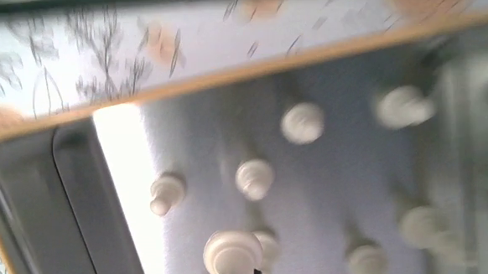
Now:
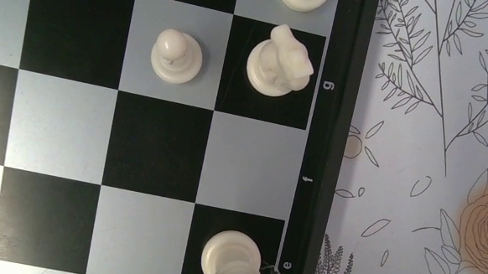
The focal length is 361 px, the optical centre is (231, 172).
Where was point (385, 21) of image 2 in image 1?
out of view
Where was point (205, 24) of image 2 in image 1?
out of view
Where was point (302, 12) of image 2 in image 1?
out of view
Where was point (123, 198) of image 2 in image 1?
out of view
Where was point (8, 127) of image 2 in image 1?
out of view
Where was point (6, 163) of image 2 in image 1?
out of view
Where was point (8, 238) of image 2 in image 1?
out of view
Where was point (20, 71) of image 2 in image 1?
out of view
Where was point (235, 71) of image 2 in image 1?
out of view
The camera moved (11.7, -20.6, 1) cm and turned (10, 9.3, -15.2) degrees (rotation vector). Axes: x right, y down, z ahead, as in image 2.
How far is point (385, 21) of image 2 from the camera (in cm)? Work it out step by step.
Same point in image 1: out of view, so can't triangulate
Depth by eye ≈ 13.7 cm
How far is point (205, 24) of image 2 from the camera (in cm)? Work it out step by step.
Same point in image 1: out of view, so can't triangulate
Depth by eye ≈ 11.6 cm
